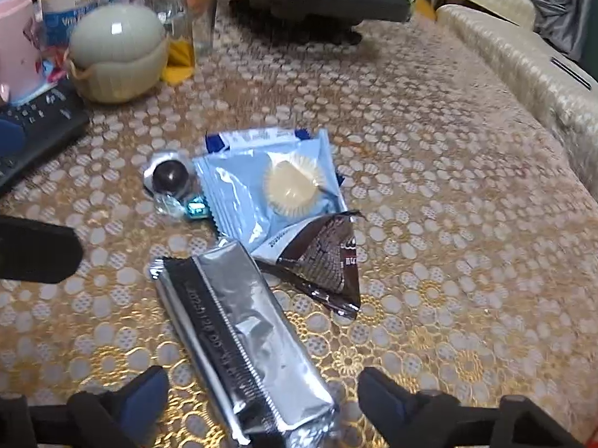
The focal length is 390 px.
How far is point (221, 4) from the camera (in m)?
0.459
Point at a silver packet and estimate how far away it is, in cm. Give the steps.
Pixel: (277, 408)
Edges: (202, 378), (295, 335)
Span in the image = sqrt((295 - 202)^2 + (378 - 335)^2) = 102 px
Actual span ≈ 4.3 cm
Distance = focal length * actual span / span in the image = 390 * 4.3 / 102 = 16.4 cm
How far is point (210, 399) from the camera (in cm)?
15.4
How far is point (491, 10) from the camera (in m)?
1.004
